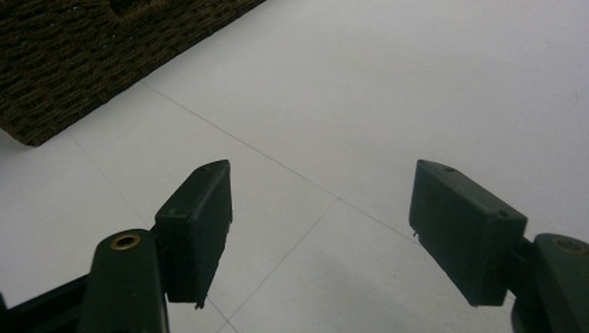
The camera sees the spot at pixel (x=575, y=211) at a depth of 150 mm.
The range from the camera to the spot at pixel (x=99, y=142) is 286 mm.
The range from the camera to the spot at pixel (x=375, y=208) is 177 mm.
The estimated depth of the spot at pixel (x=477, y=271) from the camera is 73 mm.
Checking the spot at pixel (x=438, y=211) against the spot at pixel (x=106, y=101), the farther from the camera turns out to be the spot at pixel (x=106, y=101).
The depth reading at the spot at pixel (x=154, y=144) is 263 mm.
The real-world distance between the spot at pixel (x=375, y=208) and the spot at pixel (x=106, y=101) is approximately 314 mm.
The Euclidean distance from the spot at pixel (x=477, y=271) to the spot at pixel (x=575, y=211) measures 124 mm.
